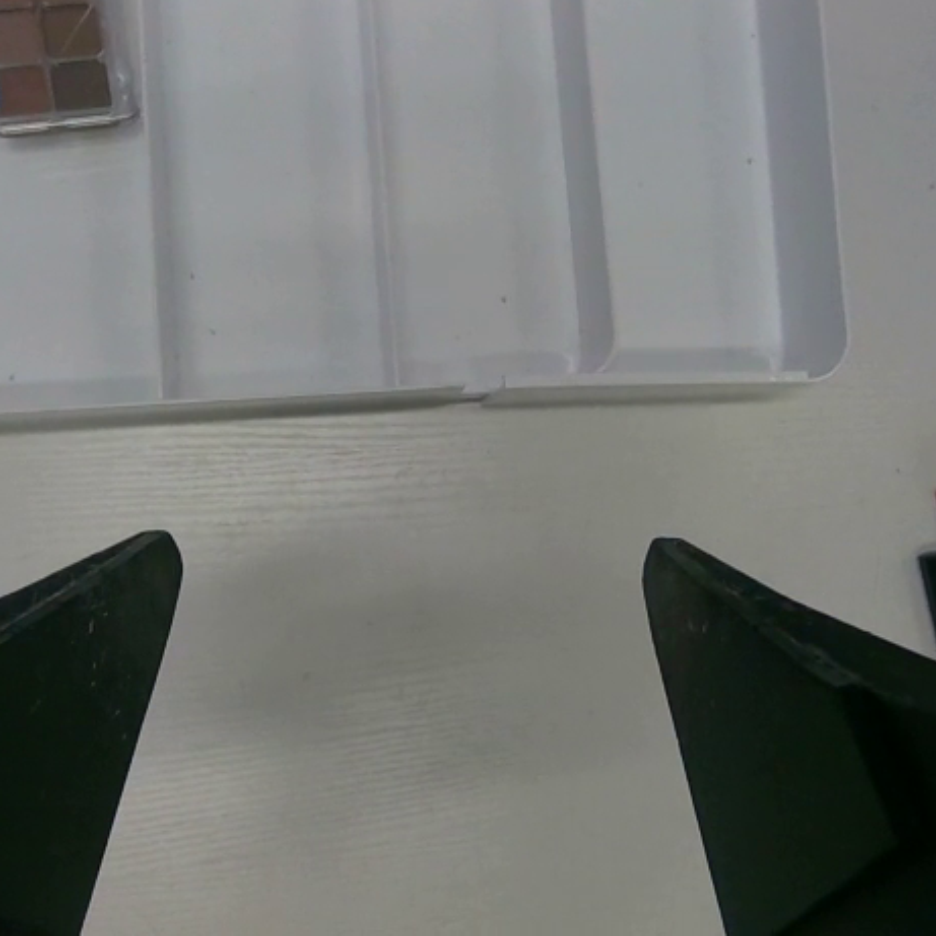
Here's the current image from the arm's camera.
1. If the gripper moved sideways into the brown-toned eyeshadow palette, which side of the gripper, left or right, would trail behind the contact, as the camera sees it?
Right.
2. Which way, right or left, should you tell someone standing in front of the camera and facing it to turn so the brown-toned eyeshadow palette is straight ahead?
Right.
